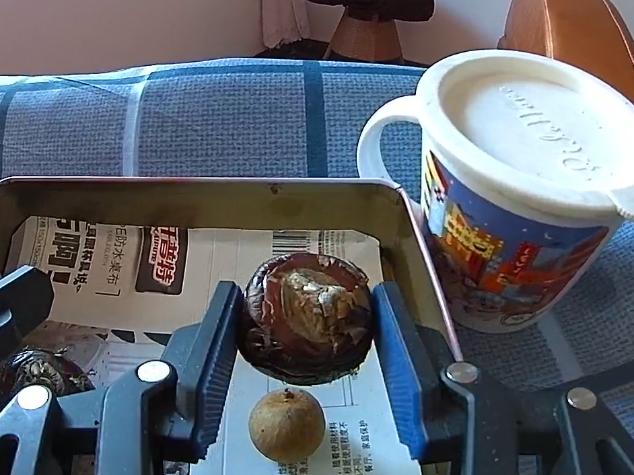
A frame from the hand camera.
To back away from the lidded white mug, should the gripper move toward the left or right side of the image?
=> left
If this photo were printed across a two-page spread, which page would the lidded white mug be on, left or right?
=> right
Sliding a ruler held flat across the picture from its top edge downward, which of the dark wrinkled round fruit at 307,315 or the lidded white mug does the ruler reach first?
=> the lidded white mug
